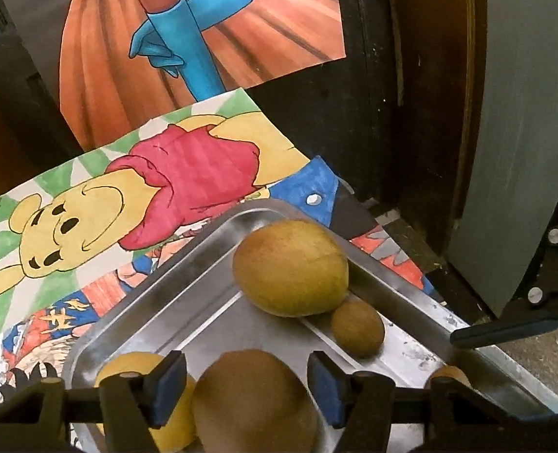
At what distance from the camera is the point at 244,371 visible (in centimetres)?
13.7

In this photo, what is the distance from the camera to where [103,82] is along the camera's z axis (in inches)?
21.84

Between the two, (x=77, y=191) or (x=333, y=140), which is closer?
(x=77, y=191)

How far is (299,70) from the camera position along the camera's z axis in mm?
715

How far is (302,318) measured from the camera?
20.4 cm

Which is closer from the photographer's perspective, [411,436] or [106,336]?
[411,436]

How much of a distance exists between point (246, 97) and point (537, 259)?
62.5 centimetres

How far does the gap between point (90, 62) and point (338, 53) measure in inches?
19.83

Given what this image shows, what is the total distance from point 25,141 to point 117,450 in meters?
0.682

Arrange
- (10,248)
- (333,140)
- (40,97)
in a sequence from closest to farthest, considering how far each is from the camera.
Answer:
(10,248)
(40,97)
(333,140)

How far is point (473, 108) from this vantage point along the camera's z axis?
0.618m

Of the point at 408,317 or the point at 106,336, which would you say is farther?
the point at 106,336

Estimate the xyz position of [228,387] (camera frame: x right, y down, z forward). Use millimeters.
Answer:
(-19, 64, 133)

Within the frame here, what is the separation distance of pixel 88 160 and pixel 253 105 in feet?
0.712

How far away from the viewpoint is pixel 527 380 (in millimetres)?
135

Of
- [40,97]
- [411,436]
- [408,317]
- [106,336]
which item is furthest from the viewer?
[40,97]

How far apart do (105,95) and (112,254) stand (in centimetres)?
43.1

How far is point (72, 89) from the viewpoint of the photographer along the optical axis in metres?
0.534

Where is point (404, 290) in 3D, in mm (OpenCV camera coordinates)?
(68, 33, 186)

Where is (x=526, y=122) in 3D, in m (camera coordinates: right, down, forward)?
(0.434, -0.196, 0.508)

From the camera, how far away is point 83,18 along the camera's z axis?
0.468 meters

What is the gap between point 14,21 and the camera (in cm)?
40.4

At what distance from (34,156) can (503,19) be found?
2.838ft
